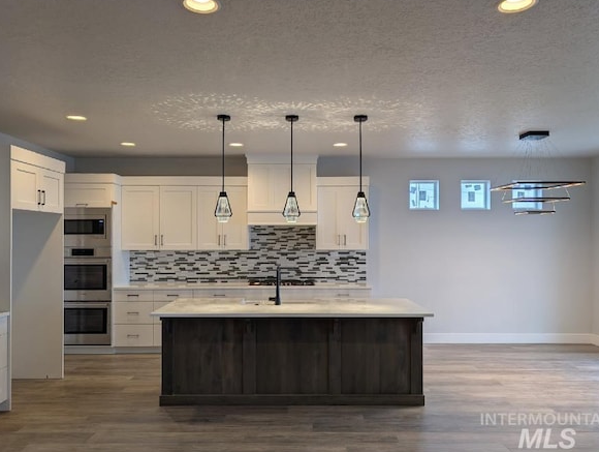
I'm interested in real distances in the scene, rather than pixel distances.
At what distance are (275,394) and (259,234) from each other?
2.91 m

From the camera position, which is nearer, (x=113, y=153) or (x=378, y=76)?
(x=378, y=76)

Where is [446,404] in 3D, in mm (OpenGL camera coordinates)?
(1314, -1597, -4346)

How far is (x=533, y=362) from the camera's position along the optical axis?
19.2 feet

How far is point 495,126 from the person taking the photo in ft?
16.1

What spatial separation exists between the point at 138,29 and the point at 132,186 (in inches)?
167

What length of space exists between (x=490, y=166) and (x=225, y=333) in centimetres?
467

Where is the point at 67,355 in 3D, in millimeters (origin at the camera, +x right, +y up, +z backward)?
(-2998, -1670, -6216)

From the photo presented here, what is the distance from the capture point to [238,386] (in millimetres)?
4347

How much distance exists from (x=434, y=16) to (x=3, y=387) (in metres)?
4.35

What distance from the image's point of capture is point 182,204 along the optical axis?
6573 millimetres

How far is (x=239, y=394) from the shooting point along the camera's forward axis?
171 inches

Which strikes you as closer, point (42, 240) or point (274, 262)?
point (42, 240)

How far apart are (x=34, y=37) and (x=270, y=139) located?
3013 millimetres

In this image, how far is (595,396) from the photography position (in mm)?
4597

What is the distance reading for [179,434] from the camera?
3.66 metres

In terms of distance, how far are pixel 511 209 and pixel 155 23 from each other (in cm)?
592

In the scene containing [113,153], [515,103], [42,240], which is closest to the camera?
[515,103]

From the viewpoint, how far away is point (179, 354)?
14.3 feet

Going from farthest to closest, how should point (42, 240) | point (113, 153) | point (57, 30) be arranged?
point (113, 153) > point (42, 240) > point (57, 30)

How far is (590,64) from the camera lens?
3.17 meters

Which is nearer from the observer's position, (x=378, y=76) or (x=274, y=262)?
(x=378, y=76)

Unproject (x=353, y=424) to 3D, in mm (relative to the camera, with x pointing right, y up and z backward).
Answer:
(433, -1588, -3877)
